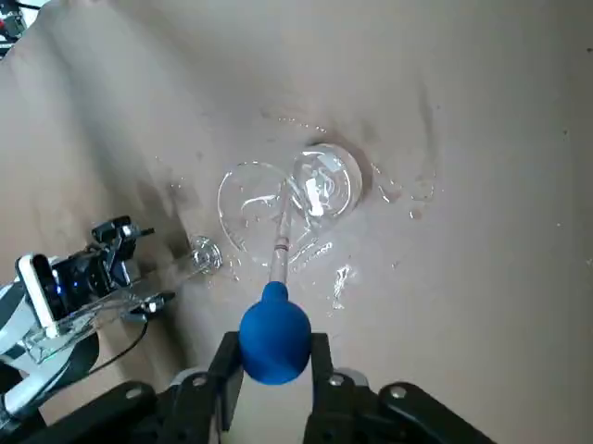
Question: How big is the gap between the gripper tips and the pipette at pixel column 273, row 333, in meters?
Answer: 0.024 m

